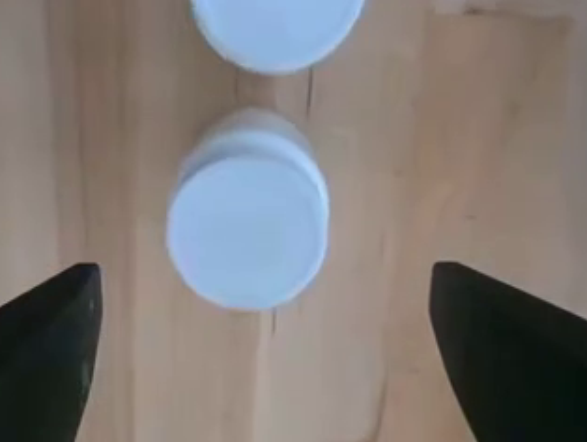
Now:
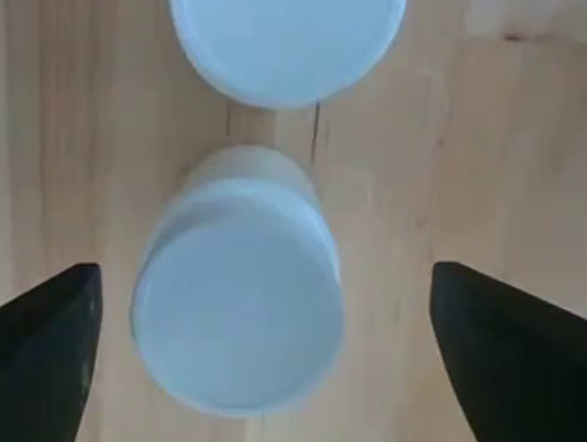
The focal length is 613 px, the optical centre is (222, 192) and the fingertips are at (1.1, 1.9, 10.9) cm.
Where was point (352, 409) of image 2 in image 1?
[345, 332]
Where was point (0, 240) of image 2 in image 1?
[46, 197]
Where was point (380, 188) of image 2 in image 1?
[364, 142]
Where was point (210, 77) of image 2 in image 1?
[221, 50]
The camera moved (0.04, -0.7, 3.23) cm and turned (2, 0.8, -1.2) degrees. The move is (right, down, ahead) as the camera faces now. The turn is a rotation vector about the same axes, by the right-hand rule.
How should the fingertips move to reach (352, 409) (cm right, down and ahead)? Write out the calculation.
Same point in image 1: (345, 332)
Lens distortion: small
Without the rotation = (345, 332) rotated by (-2, -0.8, 1.2) degrees = (334, 357)
Shift in y = 357 - 409 = -52 px
Pixels from centre = 357 - 192 = 165 px
Depth = (focal length * move down - pixels from centre * move ahead) / shift = (613 * (-0.7) - 165 * 3.23) / (-52) = (-429.1 - 532.95) / (-52) = -962.05 / (-52) = 18.5 cm
Right of the camera = (x - centre x) * depth / focal length = (352 - 222) * 18.5 / 613 = 3.9 cm
Down from the camera = (y - centre y) * depth / focal length = (409 - 192) * 18.5 / 613 = 6.5 cm
Offset = (right, down, depth) - fingertips = (3.9, 6.5, 18.5) - (1.1, 1.9, 10.9) = (2.8, 4.6, 7.6) cm
If I closed now, would that point be between the fingertips? no
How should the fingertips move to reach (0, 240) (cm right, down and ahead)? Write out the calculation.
Same point in image 1: (46, 197)
Lens distortion: small
Without the rotation = (46, 197) rotated by (-2, -0.8, 1.2) degrees = (36, 215)
Shift in x = 36 - 0 = 36 px
Pixels from centre = 36 - 222 = -186 px
Depth = (focal length * move right - pixels from centre * move ahead) / shift = (613 * 0.04 - (-186) * 3.23) / 36 = (24.52 - (-600.78)) / 36 = 625.3 / 36 = 17.4 cm
Right of the camera = (x - centre x) * depth / focal length = (0 - 222) * 17.4 / 613 = -6.3 cm
Down from the camera = (y - centre y) * depth / focal length = (240 - 192) * 17.4 / 613 = 1.4 cm
Offset = (right, down, depth) - fingertips = (-6.3, 1.4, 17.4) - (1.1, 1.9, 10.9) = (-7.4, -0.5, 6.5) cm
If I closed now, would that point be between the fingertips? no
